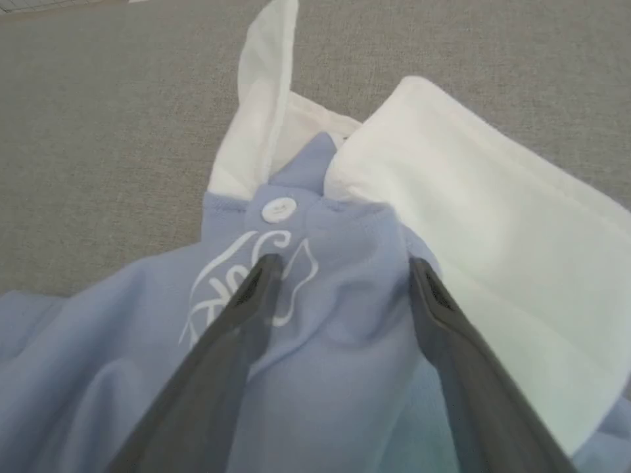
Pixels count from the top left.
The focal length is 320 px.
The depth of pixel (119, 50) is 25.0 centimeters.
The depth of pixel (359, 23) is 21.2 centimeters.
In the depth comparison of pixel (81, 40) and pixel (251, 290), the closer one is pixel (251, 290).
The distance from the camera to pixel (8, 184) is 21.2 centimeters.
